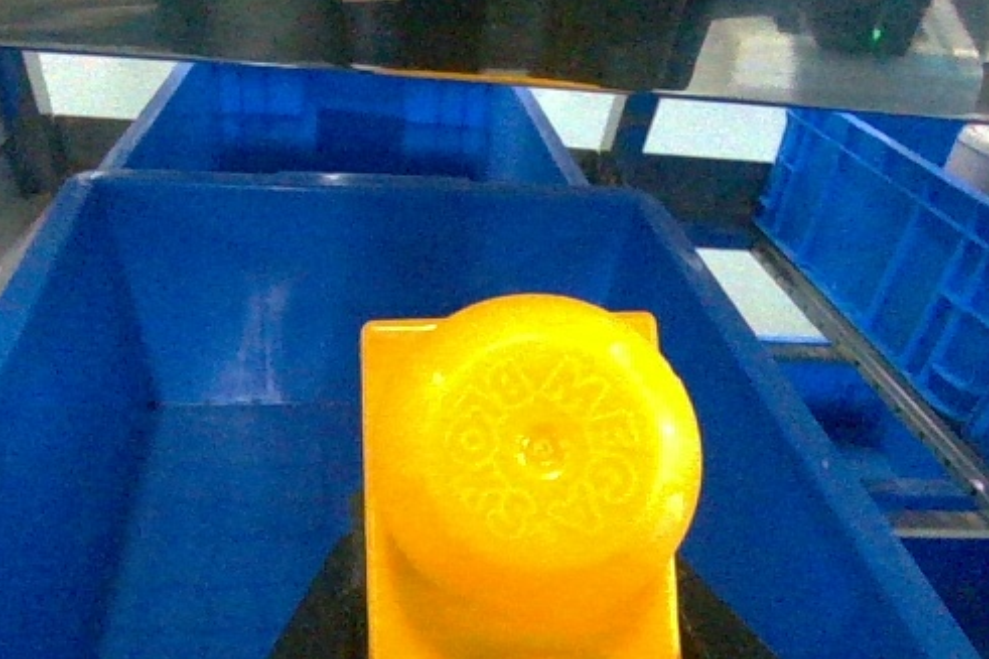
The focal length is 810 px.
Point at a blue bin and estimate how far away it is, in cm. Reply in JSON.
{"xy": [115, 508], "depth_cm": 47.5}
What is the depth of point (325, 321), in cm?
55.0
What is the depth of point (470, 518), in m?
0.07
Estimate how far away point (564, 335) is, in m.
0.07
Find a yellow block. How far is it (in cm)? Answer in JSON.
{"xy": [532, 438], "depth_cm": 6.6}
